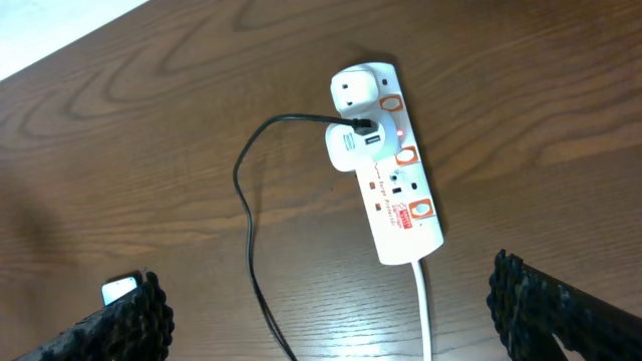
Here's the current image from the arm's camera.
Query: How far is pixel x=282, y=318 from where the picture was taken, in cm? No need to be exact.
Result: 39
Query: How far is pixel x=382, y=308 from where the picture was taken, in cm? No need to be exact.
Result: 35
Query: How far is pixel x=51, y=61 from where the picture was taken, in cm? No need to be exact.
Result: 53
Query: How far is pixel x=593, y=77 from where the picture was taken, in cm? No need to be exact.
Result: 29
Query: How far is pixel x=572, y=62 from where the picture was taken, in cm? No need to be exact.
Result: 30
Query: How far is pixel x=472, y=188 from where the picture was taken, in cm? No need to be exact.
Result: 32
